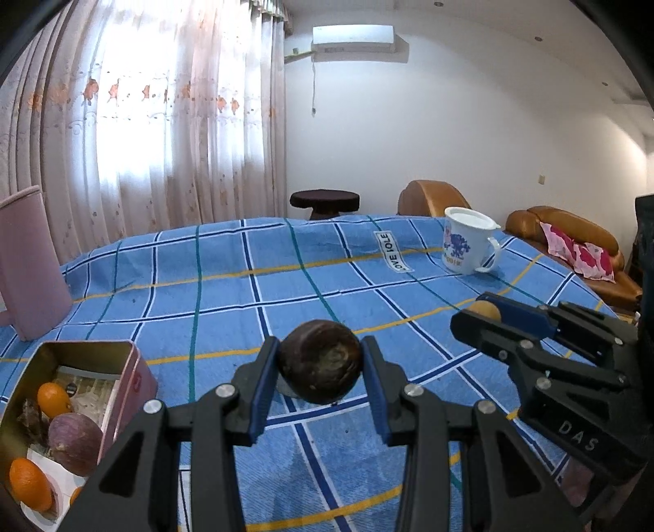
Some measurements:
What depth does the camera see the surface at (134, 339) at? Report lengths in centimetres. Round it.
Estimated at 22 cm.
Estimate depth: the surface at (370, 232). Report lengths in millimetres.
Around 414 mm.
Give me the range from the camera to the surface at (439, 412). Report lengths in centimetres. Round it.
6 cm, roughly.
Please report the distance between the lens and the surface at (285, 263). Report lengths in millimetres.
It's roughly 372 mm from the lens.
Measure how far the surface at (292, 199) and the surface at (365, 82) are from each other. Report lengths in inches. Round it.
Estimated: 56 in.
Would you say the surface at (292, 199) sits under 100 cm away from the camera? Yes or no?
No
